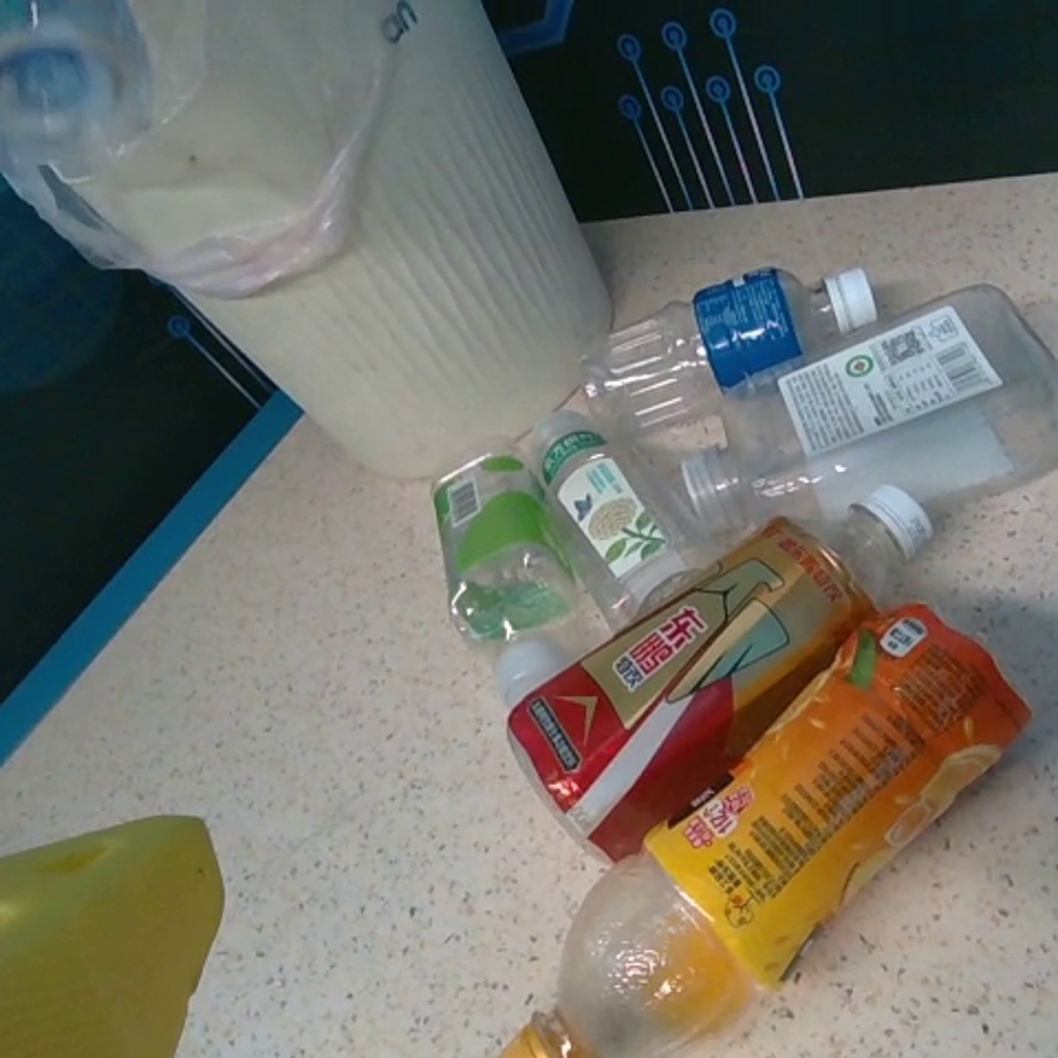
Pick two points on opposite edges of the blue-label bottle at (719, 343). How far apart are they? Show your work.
Physical size ≈ 15.7 cm
Edges: (594, 411), (858, 269)
Size in the image = √((858 − 594)² + (411 − 269)²) = 300 px
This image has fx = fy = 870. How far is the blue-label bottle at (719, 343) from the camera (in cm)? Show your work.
Depth = focal length × physical size ÷ size in the image = 870 × 15.7 ÷ 300 = 45.5 cm
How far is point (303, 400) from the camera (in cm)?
53.8
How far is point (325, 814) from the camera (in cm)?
42.5
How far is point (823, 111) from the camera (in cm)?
54.4
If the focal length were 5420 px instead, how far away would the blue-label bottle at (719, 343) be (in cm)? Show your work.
Depth = focal length × physical size ÷ size in the image = 5420 × 15.7 ÷ 300 = 283.6 cm
